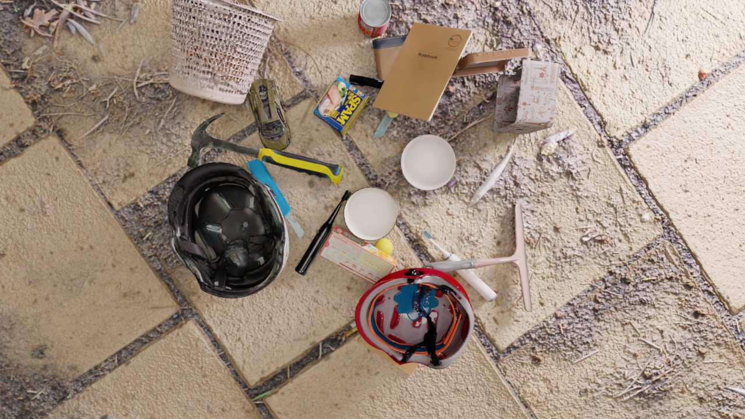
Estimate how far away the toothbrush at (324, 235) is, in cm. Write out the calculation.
Opposite edges: (349, 191), (299, 273)
True size across the view ~ 21.3 cm
Size in the image = sqrt((349 - 299)**2 + (273 - 191)**2) = 96 px
Focal length ~ 530 px
Distance = focal length * true size / size in the image = 530 * 21.3 / 96 = 117.6 cm
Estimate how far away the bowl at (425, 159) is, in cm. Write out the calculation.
Opposite edges: (428, 134), (428, 190)
True size across the view ~ 12.2 cm
Size in the image = 190 - 134 = 56 px
Distance = focal length * true size / size in the image = 530 * 12.2 / 56 = 115.5 cm
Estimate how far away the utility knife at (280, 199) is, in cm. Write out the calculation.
Opposite edges: (251, 160), (304, 232)
True size across the view ~ 19.6 cm
Size in the image = sqrt((304 - 251)**2 + (232 - 160)**2) = 89 px
Distance = focal length * true size / size in the image = 530 * 19.6 / 89 = 116.7 cm
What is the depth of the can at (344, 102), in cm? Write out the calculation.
Opposite edges: (354, 86), (328, 124)
True size across the view ~ 9.9 cm
Size in the image = sqrt((354 - 328)**2 + (124 - 86)**2) = 46 px
Distance = focal length * true size / size in the image = 530 * 9.9 / 46 = 114.1 cm
